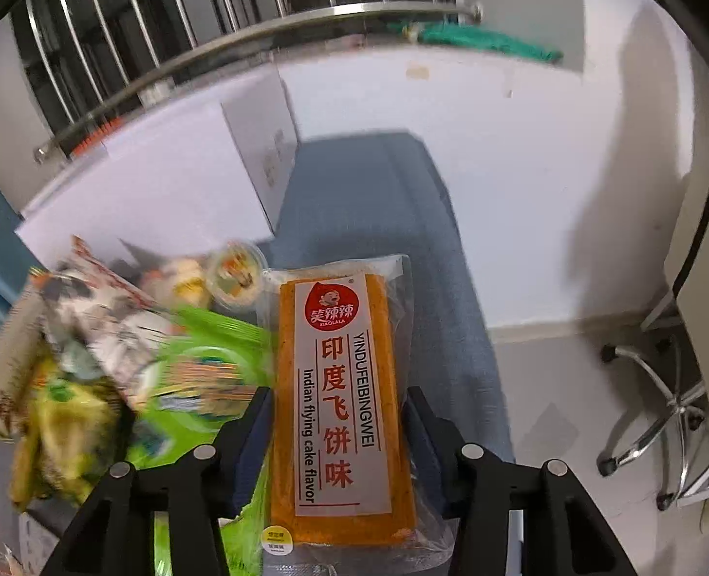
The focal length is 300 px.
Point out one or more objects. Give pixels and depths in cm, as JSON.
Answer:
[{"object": "orange flat-cake snack packet", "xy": [337, 385], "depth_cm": 11.6}]

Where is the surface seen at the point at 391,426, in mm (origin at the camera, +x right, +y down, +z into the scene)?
(14, 50, 101)

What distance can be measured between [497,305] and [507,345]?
0.189 meters

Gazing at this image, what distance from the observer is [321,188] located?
0.275 m

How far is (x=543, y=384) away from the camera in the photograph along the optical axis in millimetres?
700

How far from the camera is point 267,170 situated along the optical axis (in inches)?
8.90

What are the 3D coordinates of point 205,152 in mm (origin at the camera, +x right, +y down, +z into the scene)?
(-96, -93, 168)

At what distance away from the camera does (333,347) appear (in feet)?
0.420

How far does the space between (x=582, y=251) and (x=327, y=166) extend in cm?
60.5

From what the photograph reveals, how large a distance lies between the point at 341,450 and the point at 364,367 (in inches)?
1.40

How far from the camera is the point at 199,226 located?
0.700ft

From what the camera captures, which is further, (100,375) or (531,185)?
(531,185)

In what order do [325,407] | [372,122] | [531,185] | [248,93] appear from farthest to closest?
[531,185]
[372,122]
[248,93]
[325,407]

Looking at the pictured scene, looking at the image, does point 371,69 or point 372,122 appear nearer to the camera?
point 371,69

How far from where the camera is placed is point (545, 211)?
0.469 metres

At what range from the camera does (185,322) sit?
0.144 meters

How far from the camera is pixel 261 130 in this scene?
215 millimetres

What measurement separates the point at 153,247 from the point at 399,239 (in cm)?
20.6
